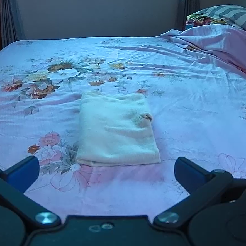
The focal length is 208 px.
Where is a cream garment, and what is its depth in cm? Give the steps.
Pixel: (117, 129)
Edge pixels: (78, 128), (152, 129)
Size in pixels = √((152 - 78)² + (129 - 128)²) = 74 px
Actual size ≈ 17.9 cm
Depth = focal length × actual size / size in pixels = 208 × 17.9 / 74 = 50.3 cm
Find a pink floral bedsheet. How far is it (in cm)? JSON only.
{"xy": [211, 101], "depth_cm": 65.5}
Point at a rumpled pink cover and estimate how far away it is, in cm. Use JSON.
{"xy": [224, 43], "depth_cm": 90.7}
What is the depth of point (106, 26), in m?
2.063
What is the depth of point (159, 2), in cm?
193.0
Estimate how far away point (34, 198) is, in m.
0.356
